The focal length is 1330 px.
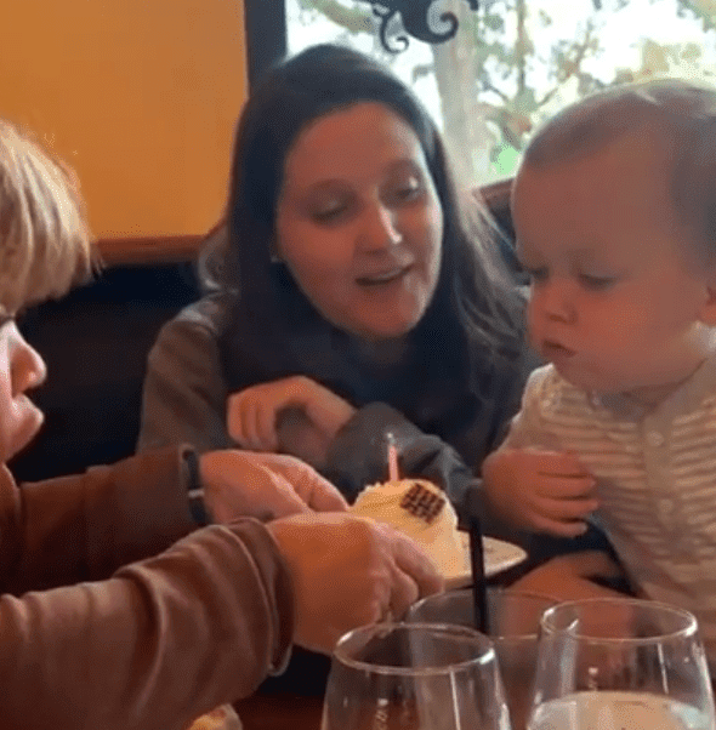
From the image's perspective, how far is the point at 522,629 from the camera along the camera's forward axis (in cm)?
74

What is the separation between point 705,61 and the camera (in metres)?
2.23

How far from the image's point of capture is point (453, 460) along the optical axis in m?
1.31

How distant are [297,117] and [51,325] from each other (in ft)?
1.65

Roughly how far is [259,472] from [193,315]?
62 centimetres

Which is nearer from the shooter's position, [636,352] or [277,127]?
[636,352]

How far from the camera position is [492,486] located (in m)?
1.15

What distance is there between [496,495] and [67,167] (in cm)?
48

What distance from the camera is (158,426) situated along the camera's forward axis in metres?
1.49

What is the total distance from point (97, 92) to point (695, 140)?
1.16m

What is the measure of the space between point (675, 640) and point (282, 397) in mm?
869

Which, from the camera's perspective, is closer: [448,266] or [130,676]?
[130,676]

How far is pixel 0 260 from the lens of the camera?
29.9 inches

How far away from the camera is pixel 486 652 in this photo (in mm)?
543

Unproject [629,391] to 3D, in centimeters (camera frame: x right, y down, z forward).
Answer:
(24, 2, 116)

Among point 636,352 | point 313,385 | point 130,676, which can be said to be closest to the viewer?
point 130,676

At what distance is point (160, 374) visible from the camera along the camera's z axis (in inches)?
60.6

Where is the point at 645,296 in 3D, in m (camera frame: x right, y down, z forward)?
(0.23, -0.06, 1.07)

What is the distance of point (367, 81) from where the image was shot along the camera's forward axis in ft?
4.95

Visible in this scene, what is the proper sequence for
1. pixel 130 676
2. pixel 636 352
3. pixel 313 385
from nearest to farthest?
pixel 130 676, pixel 636 352, pixel 313 385

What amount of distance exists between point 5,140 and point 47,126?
1228 millimetres

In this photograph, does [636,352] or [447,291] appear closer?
[636,352]

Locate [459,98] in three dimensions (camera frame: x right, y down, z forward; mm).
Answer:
(168, -442, 2210)
